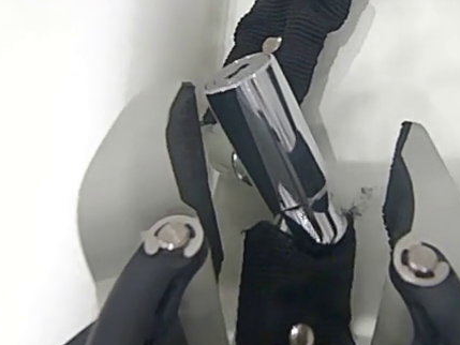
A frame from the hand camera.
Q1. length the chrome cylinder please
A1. Approximately 0.045 m

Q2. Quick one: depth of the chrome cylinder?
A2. Approximately 0.117 m

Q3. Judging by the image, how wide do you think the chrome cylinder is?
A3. Approximately 0.018 m

